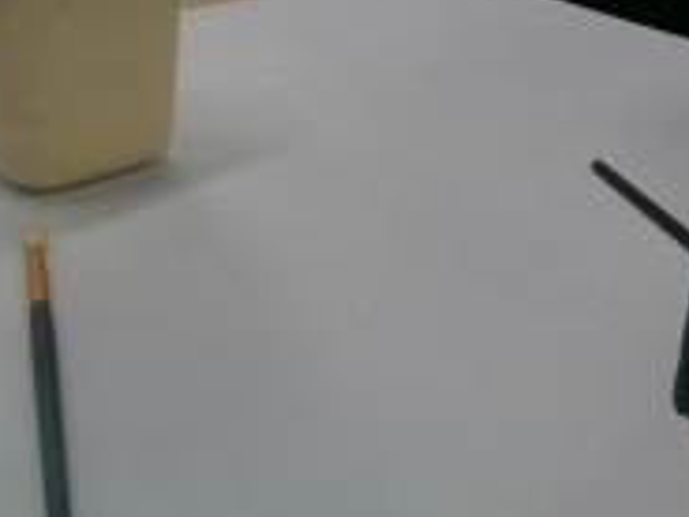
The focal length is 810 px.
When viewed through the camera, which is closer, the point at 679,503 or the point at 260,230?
the point at 679,503

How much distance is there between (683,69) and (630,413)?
0.355 m

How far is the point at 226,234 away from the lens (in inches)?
12.55

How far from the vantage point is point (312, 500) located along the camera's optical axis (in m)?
0.221

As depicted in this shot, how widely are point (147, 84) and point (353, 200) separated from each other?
10.1 centimetres

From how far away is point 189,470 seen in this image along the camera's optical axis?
22.1 cm

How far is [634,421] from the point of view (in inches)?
10.57

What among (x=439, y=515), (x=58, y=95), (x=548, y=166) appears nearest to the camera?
(x=439, y=515)

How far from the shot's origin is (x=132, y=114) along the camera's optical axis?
0.327 meters

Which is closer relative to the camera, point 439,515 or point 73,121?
point 439,515

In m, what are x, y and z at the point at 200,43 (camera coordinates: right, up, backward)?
(-0.090, 0.134, -0.491)

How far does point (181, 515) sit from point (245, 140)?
0.219 meters

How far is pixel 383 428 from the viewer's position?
247 mm

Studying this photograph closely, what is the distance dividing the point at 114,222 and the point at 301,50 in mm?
229

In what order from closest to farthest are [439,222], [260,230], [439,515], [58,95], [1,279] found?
[439,515], [1,279], [58,95], [260,230], [439,222]

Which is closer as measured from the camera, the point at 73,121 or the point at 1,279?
the point at 1,279

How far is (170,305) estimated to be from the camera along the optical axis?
27.8cm

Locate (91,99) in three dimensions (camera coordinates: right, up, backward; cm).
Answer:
(-10.0, 6.3, -30.8)

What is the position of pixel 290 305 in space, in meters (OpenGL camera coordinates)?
(-0.020, -0.016, -0.288)

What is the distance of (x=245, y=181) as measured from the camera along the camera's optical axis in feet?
1.170

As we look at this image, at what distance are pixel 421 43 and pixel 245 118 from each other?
0.177 m

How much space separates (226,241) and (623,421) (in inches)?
5.88

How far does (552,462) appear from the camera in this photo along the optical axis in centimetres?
24.8
